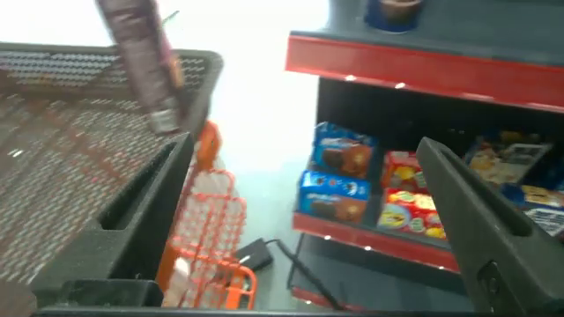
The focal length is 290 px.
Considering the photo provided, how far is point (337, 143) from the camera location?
650 millimetres

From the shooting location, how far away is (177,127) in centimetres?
37.2

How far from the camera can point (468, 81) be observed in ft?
0.95

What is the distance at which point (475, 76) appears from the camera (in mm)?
286
